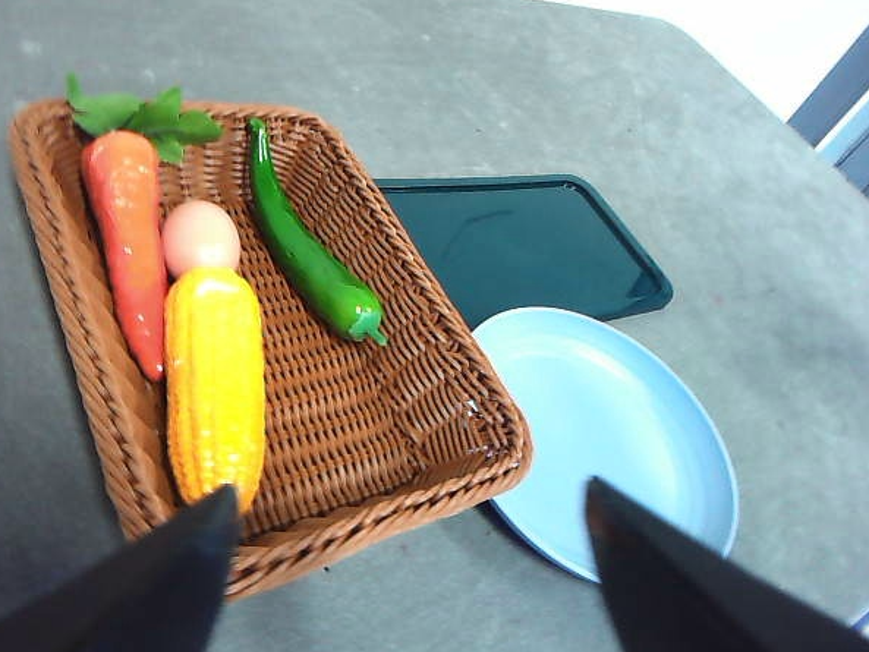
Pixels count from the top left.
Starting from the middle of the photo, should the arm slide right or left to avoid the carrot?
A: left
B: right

B

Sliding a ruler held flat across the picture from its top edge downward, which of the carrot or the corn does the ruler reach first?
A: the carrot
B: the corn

A

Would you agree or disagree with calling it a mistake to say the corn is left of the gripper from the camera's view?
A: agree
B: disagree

B

